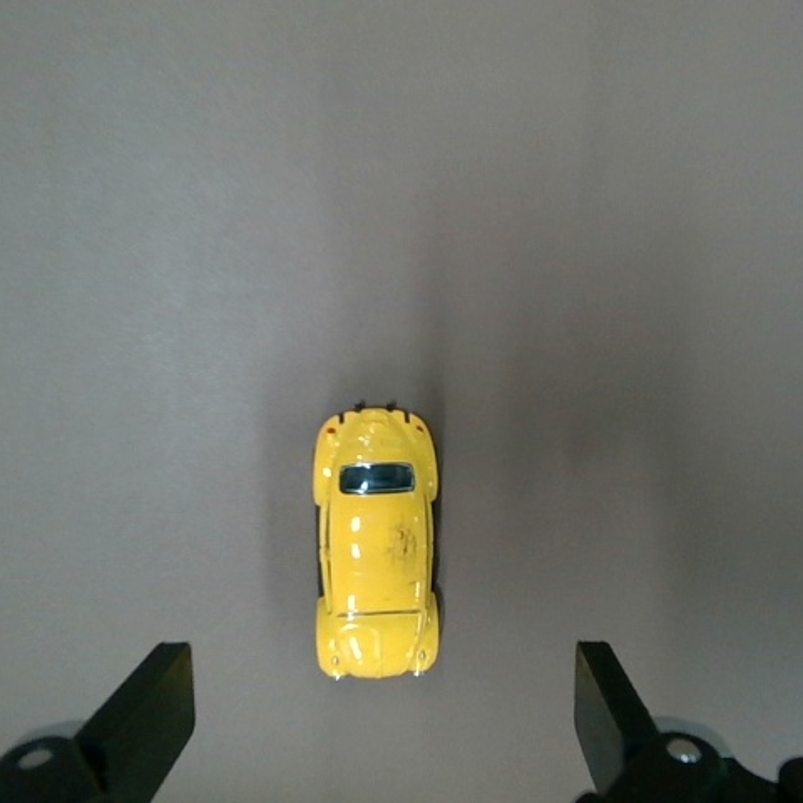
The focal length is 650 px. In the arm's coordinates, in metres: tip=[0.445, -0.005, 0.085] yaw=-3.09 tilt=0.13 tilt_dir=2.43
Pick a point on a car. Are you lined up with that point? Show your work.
Car: at (375, 542)
Where the gripper would land: (380, 558)
Error right in the picture ~ -0.002 m
Error up in the picture ~ 0.006 m
Picture right, in the arm's axes = (cos(yaw), sin(yaw)) = (cos(-3.09), sin(-3.09)) = (-0.999, -0.052)
Picture up, in the arm's axes = (-sin(yaw), cos(yaw)) = (0.052, -0.999)
Move = error right * picture right + error up * picture up = -0.002 * (-0.999, -0.052) + 0.006 * (0.052, -0.999) = (0.002, -0.006) m
New position = tip + move = (0.445, -0.005) + (0.002, -0.006) = (0.447, -0.011) m
Length of the move = sqrt(0.002**2 + (-0.006)**2) = 0.006 m
Lined up (within 0.02 m)? 0.006 < 0.02, so yes
